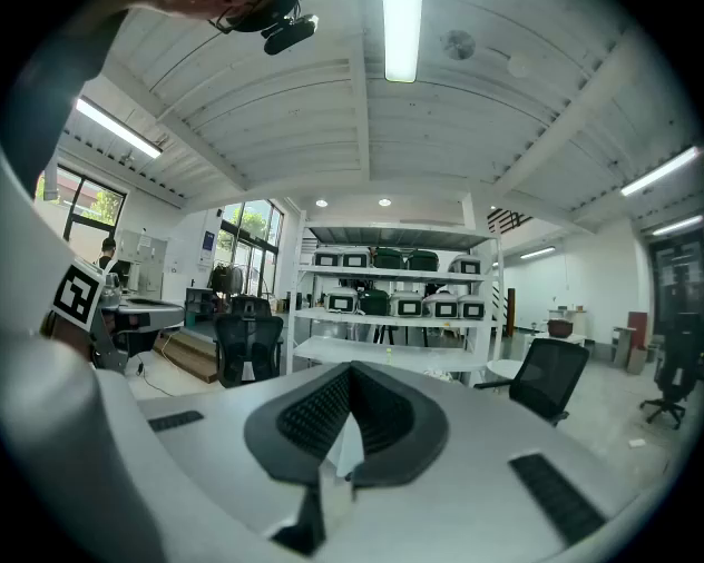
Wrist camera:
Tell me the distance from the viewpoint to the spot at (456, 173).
Close to 70.7 in.

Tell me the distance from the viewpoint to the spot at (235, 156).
Close to 63.9 in.

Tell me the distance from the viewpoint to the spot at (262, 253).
Close to 223.6 in.

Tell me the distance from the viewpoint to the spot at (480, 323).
Close to 50.0 in.

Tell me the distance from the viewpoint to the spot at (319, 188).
Close to 82.2 in.

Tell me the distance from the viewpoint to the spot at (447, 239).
Close to 64.5 in.

